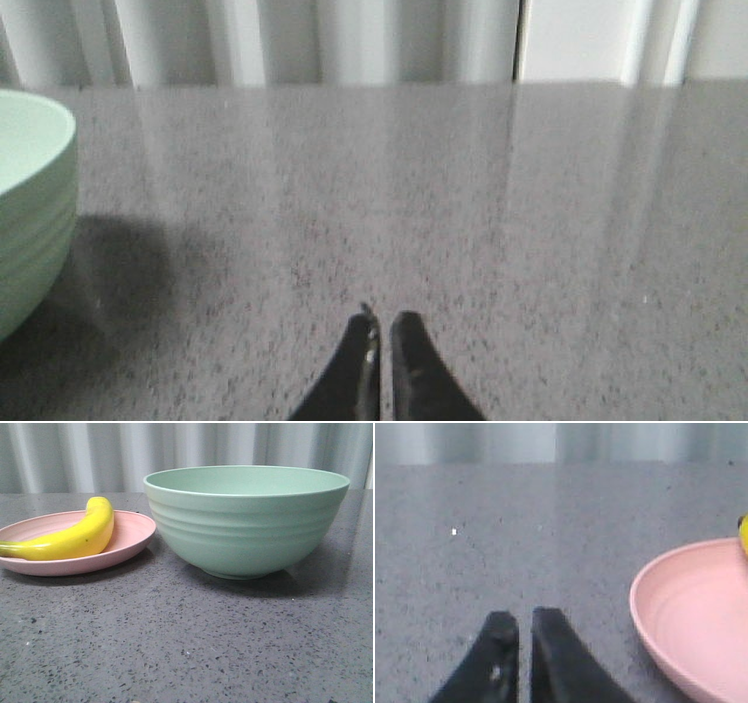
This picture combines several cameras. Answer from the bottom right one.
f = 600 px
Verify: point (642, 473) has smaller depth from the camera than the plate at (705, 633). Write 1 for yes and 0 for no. 0
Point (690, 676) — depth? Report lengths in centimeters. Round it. approx. 28 centimeters
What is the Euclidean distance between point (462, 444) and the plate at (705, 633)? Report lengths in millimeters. approx. 421 millimeters
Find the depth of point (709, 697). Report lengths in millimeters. approx. 275 millimeters
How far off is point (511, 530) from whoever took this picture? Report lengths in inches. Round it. approx. 20 inches
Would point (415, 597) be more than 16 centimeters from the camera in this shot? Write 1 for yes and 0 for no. 1
